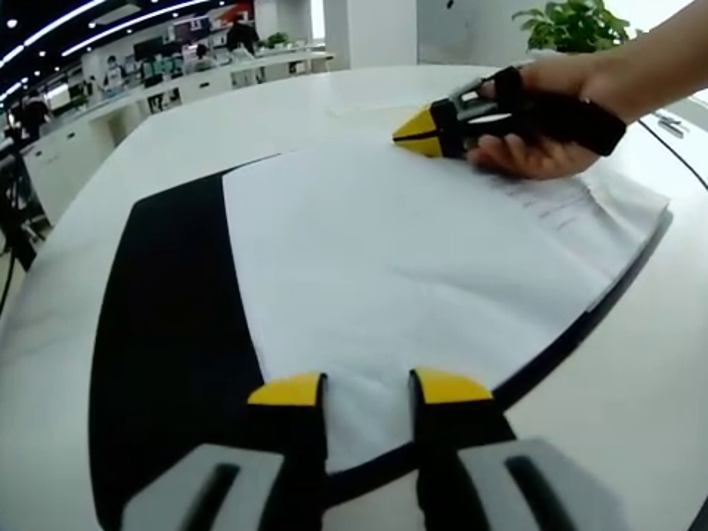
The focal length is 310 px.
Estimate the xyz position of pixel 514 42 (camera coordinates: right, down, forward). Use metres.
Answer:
(1.417, -1.954, 1.951)

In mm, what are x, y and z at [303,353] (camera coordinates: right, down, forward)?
(-24, 41, 140)

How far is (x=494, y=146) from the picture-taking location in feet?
0.710

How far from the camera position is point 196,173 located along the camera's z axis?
0.318 meters

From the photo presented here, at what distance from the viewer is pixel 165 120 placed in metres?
0.633

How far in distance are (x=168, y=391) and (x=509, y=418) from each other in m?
0.157

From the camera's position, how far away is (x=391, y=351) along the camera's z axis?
137 mm

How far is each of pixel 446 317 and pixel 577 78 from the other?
200 millimetres

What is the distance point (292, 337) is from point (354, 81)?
0.738 meters

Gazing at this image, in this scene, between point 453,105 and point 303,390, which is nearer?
point 303,390

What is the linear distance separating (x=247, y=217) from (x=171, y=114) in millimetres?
728

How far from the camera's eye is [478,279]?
6.31 inches

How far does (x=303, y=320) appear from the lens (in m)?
0.155

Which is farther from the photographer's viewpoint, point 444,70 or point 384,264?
point 444,70

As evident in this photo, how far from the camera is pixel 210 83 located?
1.749 metres

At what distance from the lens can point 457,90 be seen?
0.221 metres

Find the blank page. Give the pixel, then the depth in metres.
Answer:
[396,250], 0.187 metres

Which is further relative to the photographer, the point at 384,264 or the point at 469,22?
the point at 469,22
